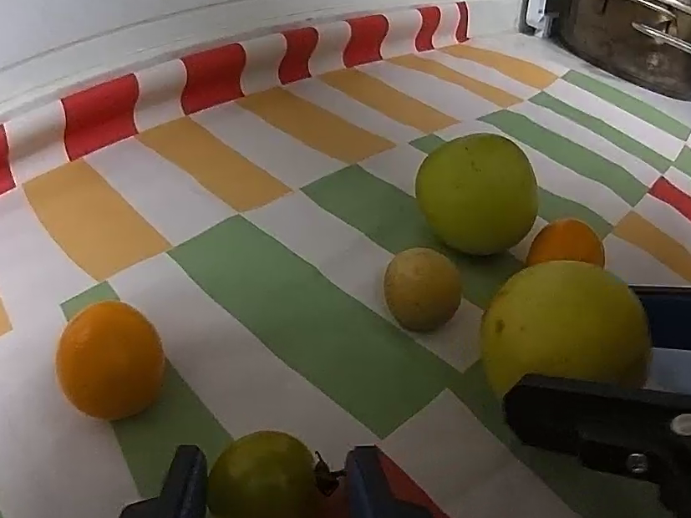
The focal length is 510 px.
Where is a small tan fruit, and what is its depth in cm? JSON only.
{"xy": [422, 289], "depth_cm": 16.0}
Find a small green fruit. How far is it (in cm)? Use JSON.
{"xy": [262, 487], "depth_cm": 11.4}
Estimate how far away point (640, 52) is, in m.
0.361
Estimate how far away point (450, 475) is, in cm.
13.5
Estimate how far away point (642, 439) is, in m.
0.081
